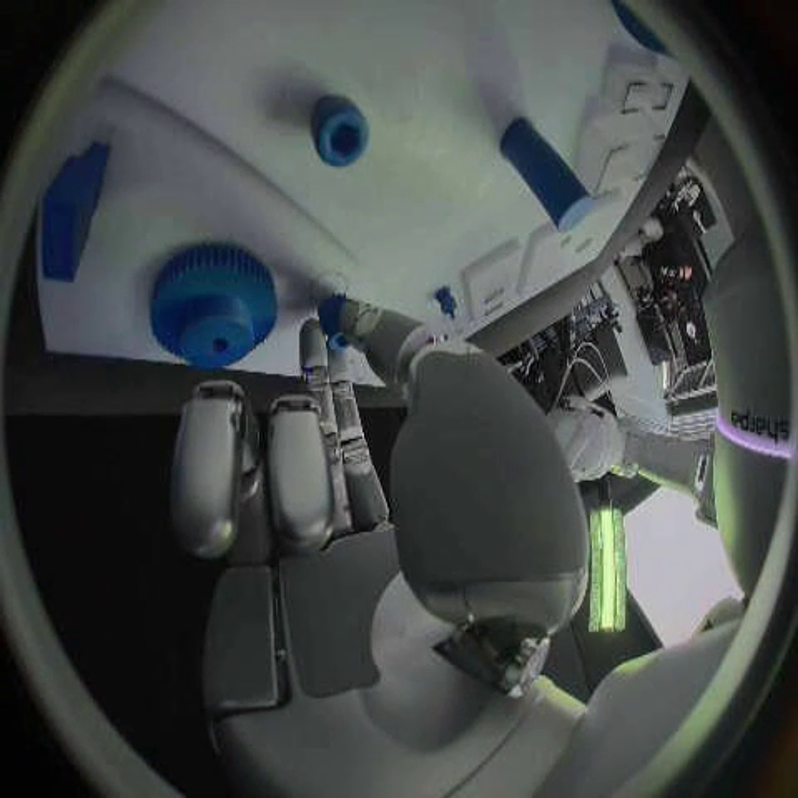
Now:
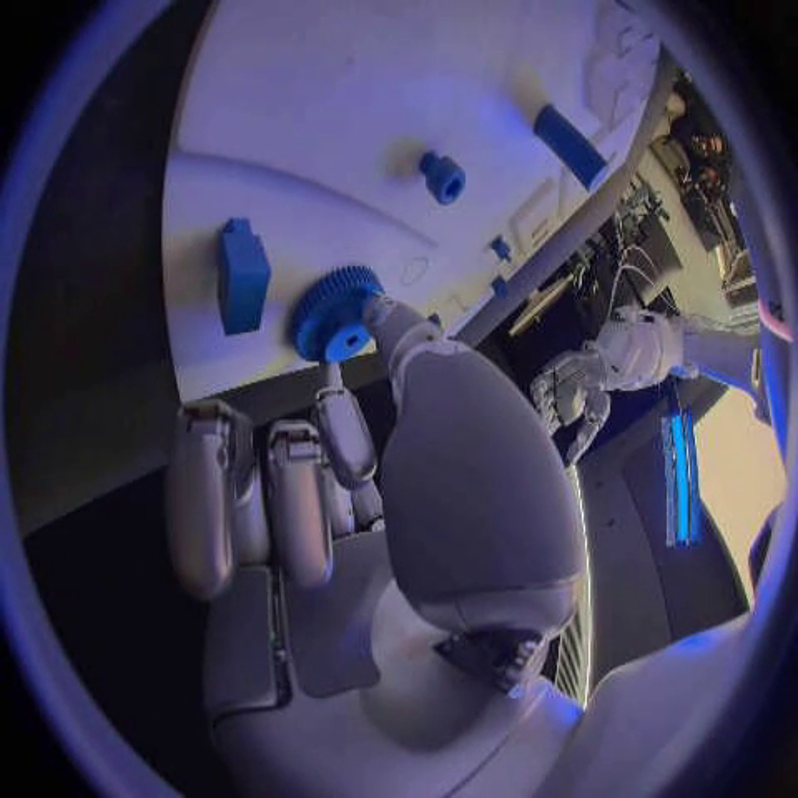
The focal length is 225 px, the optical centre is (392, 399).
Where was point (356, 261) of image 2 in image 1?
[236, 242]
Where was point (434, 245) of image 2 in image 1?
[352, 260]
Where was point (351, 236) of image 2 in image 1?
[227, 203]
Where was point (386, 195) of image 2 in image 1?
[275, 156]
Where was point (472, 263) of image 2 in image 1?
[408, 307]
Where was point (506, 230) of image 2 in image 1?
[455, 283]
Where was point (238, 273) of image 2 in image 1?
moved
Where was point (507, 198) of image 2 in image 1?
[459, 238]
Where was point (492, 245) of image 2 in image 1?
[437, 294]
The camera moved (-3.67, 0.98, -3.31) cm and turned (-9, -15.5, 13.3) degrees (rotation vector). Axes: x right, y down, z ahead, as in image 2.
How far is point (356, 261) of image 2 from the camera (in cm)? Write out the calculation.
Match in image 1: (236, 242)
Lens distortion: too large to triangulate
Depth by eye ≈ 11.4 cm
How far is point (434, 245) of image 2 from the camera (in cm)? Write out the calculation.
Match in image 1: (352, 260)
Lens distortion: too large to triangulate
Depth by eye ≈ 14.0 cm
